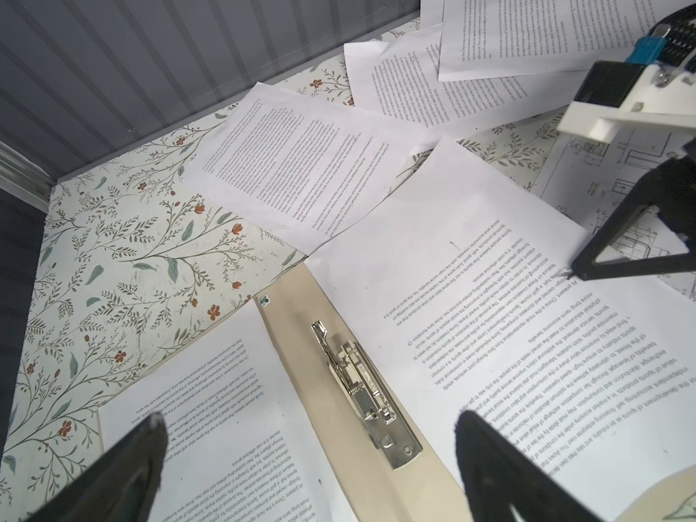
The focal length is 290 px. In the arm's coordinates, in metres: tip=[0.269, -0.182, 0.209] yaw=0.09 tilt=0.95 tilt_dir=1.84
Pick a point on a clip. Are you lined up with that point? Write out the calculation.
Clip: at (389, 430)
Spot straight below the gripper: (360, 422)
Gap right in the image ≈ 0.025 m
Gap up in the image ≈ -0.006 m
Image right, in the arm's axes = (cos(yaw), sin(yaw)) = (cos(0.09), sin(0.09)) = (0.996, 0.090)
Image up, in the arm's axes = (-sin(yaw), cos(yaw)) = (-0.090, 0.996)
Move = gap right × image right + gap up × image up = 0.025 × (0.996, 0.090) + (-0.006) × (-0.090, 0.996) = (0.025, -0.004) m
New position = tip + move = (0.269, -0.182) + (0.025, -0.004) = (0.294, -0.186) m
Length of the move = √(0.025² + (-0.004)²) = 0.025 m
Lined up (within 0.02 m)? 0.025 ≥ 0.02, so no
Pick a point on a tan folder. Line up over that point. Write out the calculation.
Tan folder: at (415, 492)
Spot straight below the gripper: (360, 422)
Gap right in the image ≈ 0.040 m
Gap up in the image ≈ -0.048 m
Image right, in the arm's axes = (cos(yaw), sin(yaw)) = (cos(0.09), sin(0.09)) = (0.996, 0.090)
Image up, in the arm's axes = (-sin(yaw), cos(yaw)) = (-0.090, 0.996)
Move = gap right × image right + gap up × image up = 0.040 × (0.996, 0.090) + (-0.048) × (-0.090, 0.996) = (0.044, -0.044) m
New position = tip + move = (0.269, -0.182) + (0.044, -0.044) = (0.313, -0.226) m
Length of the move = √(0.044² + (-0.044)²) = 0.062 m
Lined up before moving (within 0.02 m)? 0.062 ≥ 0.02, so no
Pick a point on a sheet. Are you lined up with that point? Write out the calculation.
Sheet: at (589, 366)
Spot straight below the gripper: (360, 422)
Gap right in the image ≈ 0.189 m
Gap up in the image ≈ 0.035 m
Image right, in the arm's axes = (cos(yaw), sin(yaw)) = (cos(0.09), sin(0.09)) = (0.996, 0.090)
Image up, in the arm's axes = (-sin(yaw), cos(yaw)) = (-0.090, 0.996)
Move = gap right × image right + gap up × image up = 0.189 × (0.996, 0.090) + 0.035 × (-0.090, 0.996) = (0.185, 0.052) m
New position = tip + move = (0.269, -0.182) + (0.185, 0.052) = (0.454, -0.130) m
Length of the move = √(0.185² + 0.052²) = 0.192 m
Lined up (within 0.02 m)? 0.192 ≥ 0.02, so no
